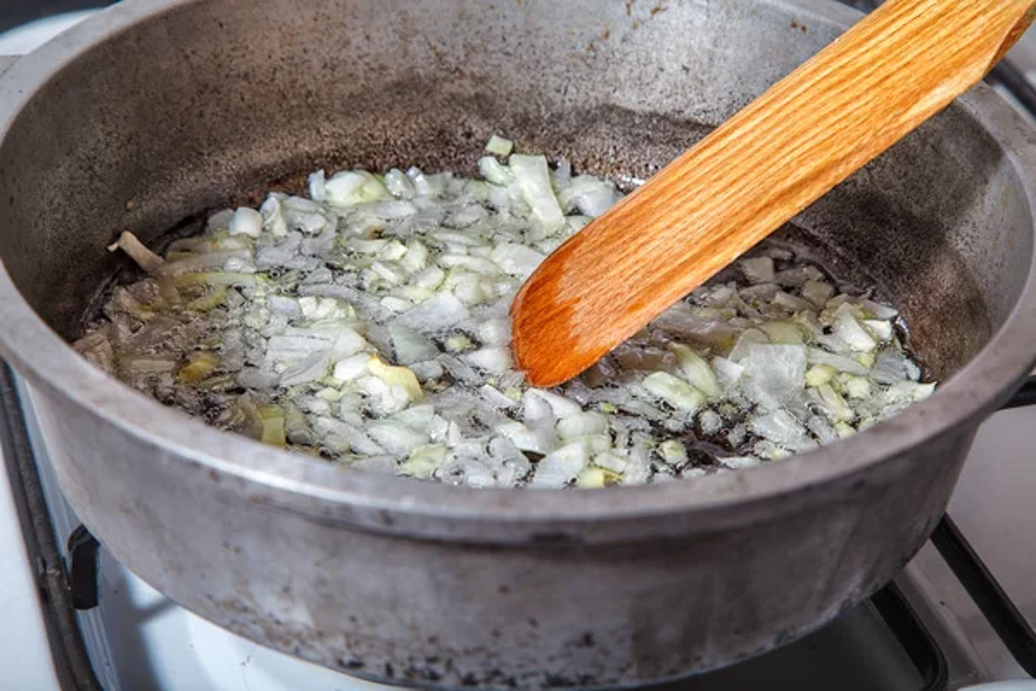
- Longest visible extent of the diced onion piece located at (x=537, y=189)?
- 2.1 cm
